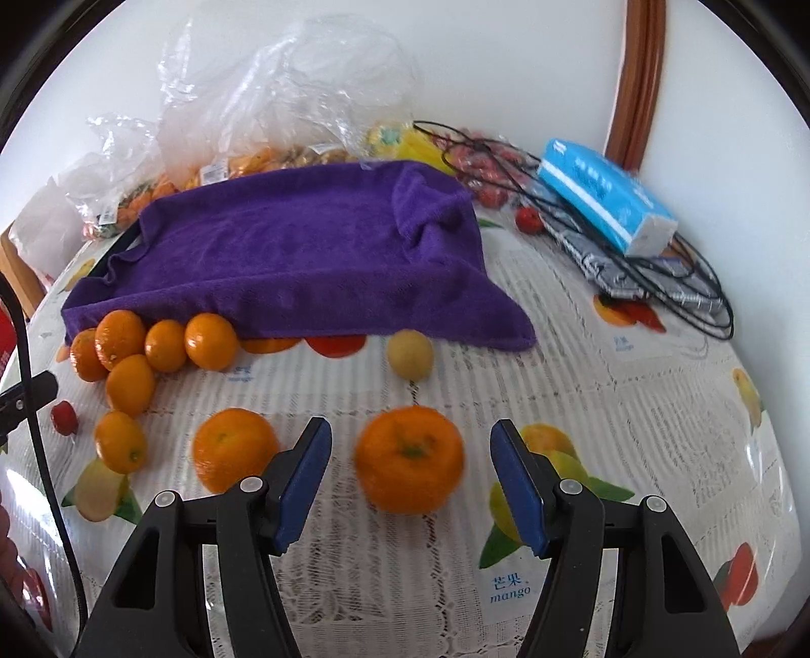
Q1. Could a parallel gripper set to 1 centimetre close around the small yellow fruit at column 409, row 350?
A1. no

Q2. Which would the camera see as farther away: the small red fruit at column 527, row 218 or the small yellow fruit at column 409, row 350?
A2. the small red fruit

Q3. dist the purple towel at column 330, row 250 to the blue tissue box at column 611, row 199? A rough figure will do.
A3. about 27 centimetres

